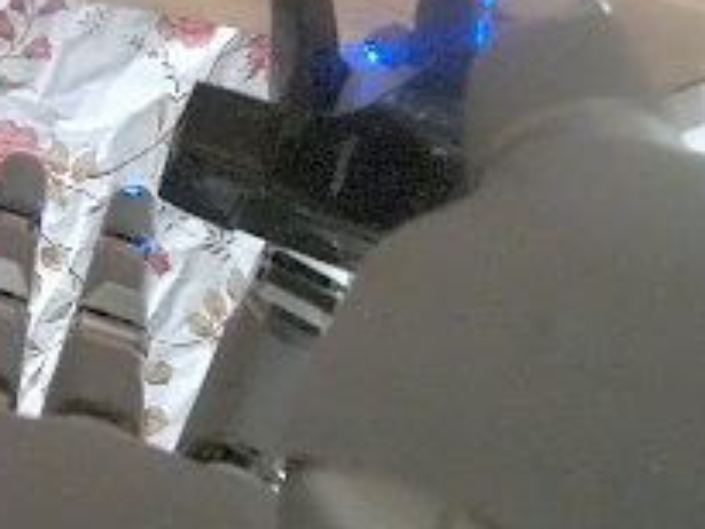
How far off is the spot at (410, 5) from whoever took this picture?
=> 654 mm
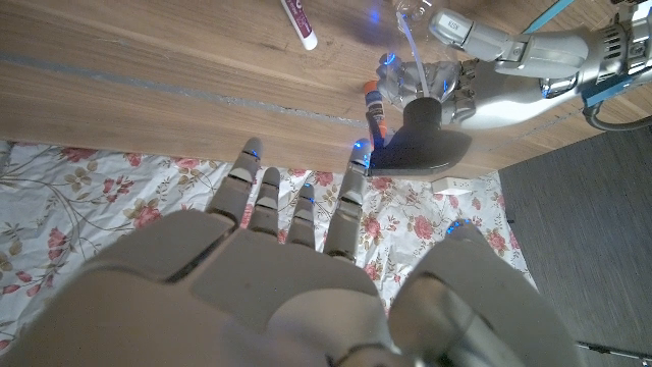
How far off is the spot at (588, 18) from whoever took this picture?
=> 295 mm
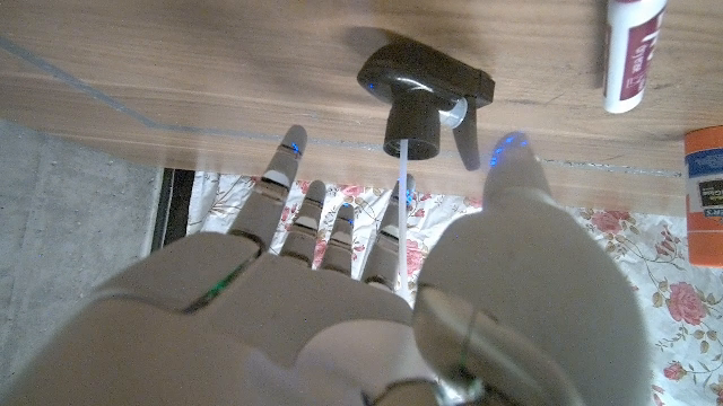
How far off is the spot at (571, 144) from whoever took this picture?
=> 256 mm
